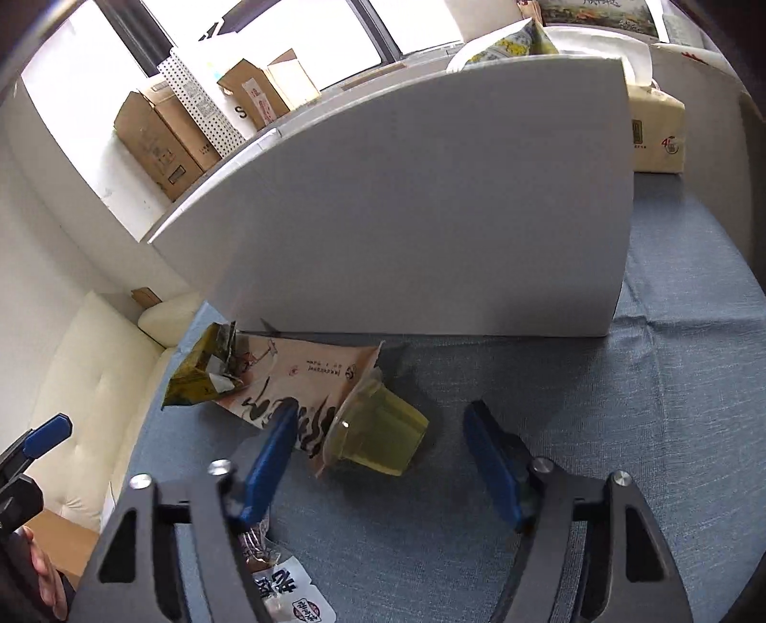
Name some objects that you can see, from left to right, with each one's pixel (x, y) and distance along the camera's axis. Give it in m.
green snack packet: [207, 373], 0.153 m
brown snack packet: [318, 377], 0.143 m
white board: [494, 198], 0.079 m

